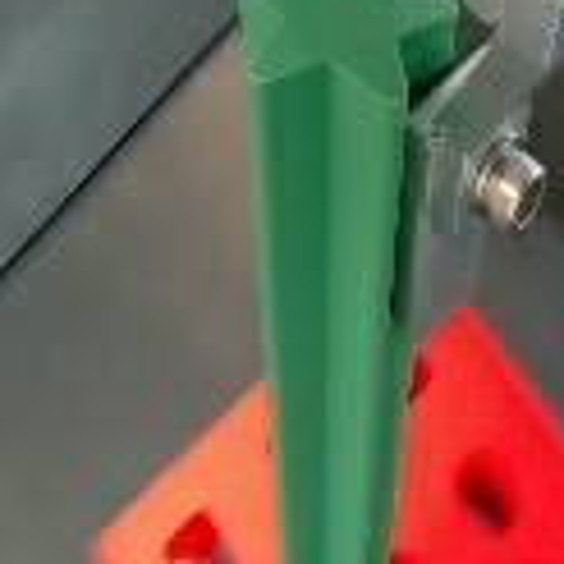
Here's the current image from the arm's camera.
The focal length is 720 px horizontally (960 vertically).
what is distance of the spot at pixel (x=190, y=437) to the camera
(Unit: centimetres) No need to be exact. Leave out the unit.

47

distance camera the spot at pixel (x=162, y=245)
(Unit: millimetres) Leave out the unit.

527

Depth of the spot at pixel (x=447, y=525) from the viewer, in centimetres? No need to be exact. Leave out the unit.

37

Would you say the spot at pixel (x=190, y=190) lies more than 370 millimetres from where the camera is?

yes

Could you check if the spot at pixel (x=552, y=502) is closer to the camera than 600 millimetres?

yes

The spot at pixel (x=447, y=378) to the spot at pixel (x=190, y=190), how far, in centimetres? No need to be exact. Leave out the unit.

23

